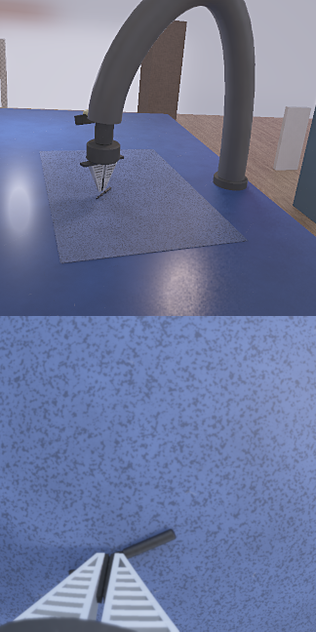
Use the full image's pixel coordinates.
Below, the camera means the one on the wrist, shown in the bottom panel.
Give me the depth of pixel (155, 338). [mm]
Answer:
Approximately 125 millimetres
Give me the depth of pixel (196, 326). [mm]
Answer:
Approximately 124 millimetres
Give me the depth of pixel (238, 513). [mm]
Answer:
Approximately 156 millimetres
